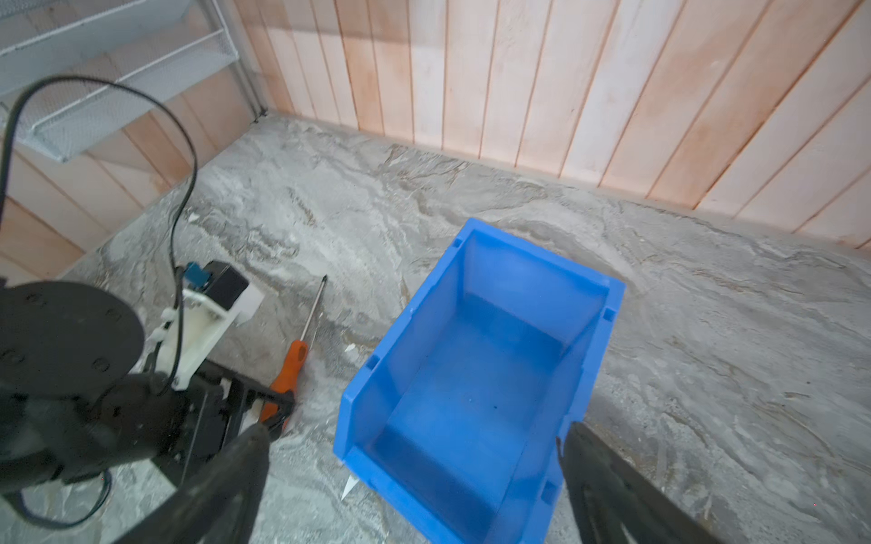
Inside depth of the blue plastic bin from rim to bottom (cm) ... 10.7
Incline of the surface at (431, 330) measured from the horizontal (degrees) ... 88
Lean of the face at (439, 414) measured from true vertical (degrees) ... 89
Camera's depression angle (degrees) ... 55
